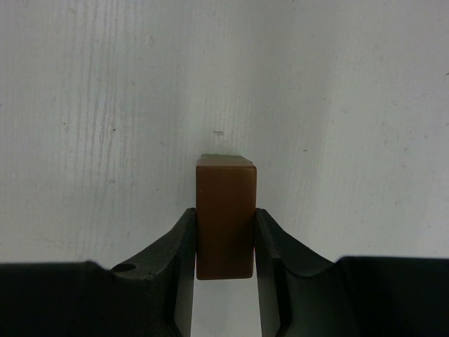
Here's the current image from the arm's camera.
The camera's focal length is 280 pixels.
1. In a straight line, how far is the brown block from the fingertips?
2.1 centimeters.
